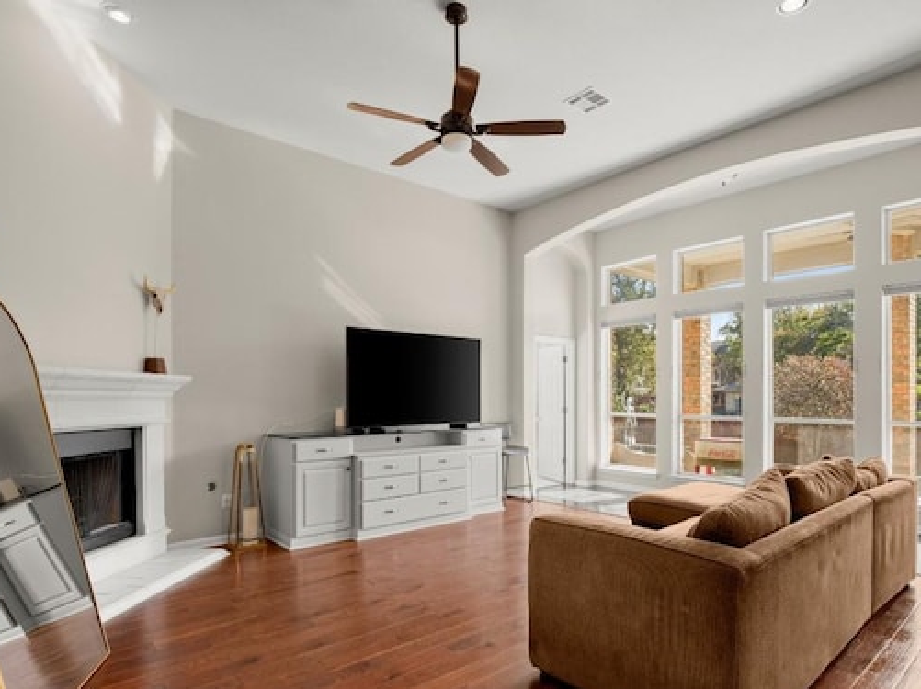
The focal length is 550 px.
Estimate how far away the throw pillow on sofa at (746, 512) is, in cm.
196.2
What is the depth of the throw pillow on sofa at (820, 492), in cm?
250.4
